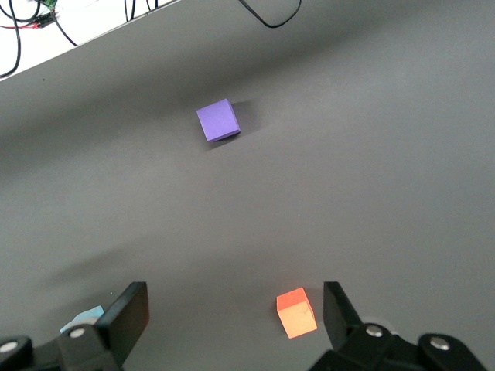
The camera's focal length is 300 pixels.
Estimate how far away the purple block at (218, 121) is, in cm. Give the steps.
Actual span ≈ 6.5 cm
Opposite edges: (211, 104), (225, 137)
Span in pixels = √((225 - 211)² + (137 - 104)²) = 36 px
Distance from the camera = focal length · actual span / span in pixels = 300 · 6.5 / 36 = 54.2 cm
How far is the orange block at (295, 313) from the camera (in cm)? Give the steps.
Actual span ≈ 6.7 cm
Opposite edges: (280, 319), (312, 307)
Span in pixels = √((312 - 280)² + (319 - 307)²) = 34 px
Distance from the camera = focal length · actual span / span in pixels = 300 · 6.7 / 34 = 59.1 cm
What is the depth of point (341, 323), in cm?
11.6
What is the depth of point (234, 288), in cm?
65.1
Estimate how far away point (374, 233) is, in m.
0.615
